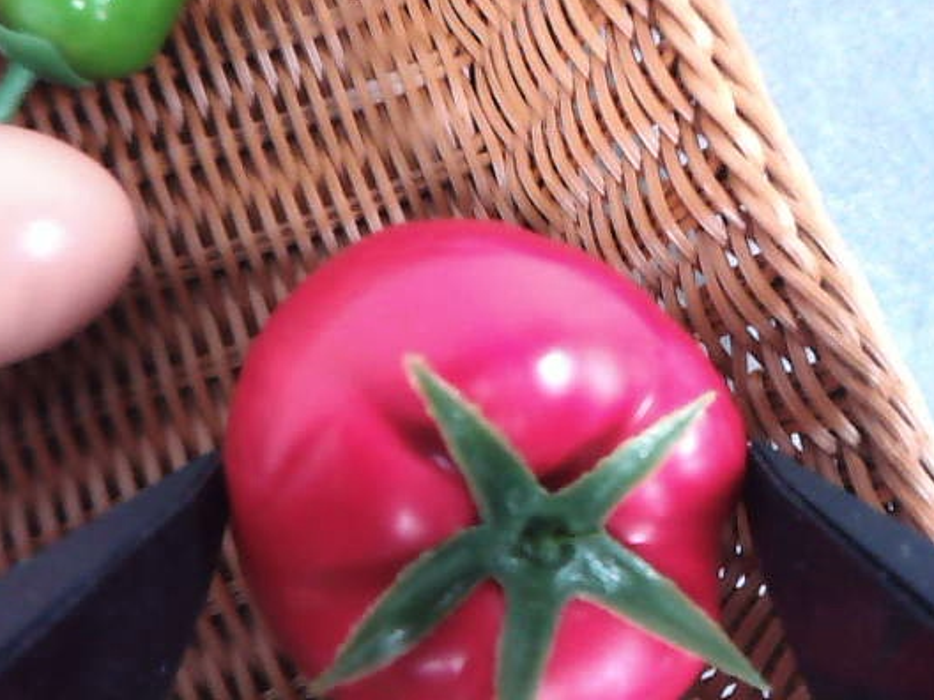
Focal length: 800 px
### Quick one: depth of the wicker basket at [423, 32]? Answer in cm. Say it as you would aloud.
nineteen centimetres

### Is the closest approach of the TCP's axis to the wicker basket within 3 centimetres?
no

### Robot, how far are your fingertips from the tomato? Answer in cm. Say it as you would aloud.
three centimetres

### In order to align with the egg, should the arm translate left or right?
left

